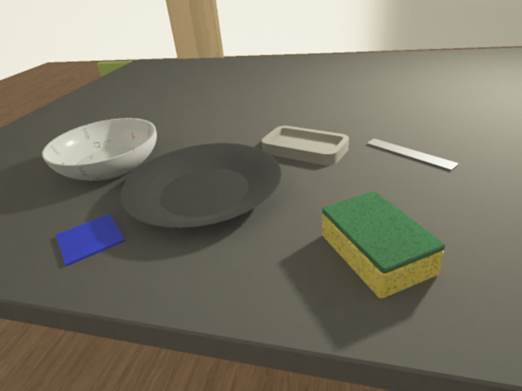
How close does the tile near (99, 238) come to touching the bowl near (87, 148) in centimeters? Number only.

7

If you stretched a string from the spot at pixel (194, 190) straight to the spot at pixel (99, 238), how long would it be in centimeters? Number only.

12

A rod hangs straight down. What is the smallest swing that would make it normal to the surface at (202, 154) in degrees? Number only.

26

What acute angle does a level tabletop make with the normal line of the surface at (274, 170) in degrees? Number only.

65

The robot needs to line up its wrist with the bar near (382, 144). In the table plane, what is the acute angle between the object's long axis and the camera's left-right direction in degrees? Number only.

48

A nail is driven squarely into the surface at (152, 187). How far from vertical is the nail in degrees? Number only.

23

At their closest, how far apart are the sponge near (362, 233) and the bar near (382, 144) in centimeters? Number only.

14

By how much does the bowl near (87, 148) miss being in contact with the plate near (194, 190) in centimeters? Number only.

1

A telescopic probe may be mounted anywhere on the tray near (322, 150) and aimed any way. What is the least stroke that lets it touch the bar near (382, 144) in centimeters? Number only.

3

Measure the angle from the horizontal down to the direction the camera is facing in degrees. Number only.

33

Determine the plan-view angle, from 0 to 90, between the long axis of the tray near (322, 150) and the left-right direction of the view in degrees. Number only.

31

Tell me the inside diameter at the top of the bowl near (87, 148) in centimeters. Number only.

15

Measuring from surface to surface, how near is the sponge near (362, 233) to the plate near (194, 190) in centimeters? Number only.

7

